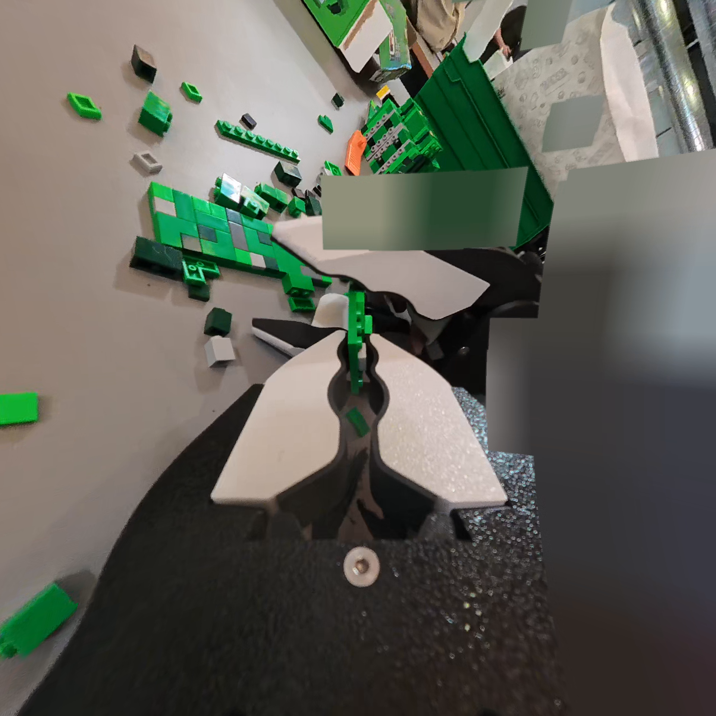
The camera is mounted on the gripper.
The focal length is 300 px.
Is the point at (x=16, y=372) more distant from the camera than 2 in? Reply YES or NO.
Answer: YES.
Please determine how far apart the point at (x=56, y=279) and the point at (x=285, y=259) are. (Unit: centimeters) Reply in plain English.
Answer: The direct distance between the point at (x=56, y=279) and the point at (x=285, y=259) works out to 9.7 cm.
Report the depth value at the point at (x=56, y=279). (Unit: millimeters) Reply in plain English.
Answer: Seen from the camera, the point at (x=56, y=279) lies at a depth of 99 mm.
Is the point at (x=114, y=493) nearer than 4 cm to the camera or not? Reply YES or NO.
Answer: NO.
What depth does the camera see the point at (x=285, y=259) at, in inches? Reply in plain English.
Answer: The range from the camera to the point at (x=285, y=259) is 6.7 in.
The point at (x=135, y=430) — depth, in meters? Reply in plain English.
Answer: From the viewpoint of this photo, the point at (x=135, y=430) is 0.098 m away.
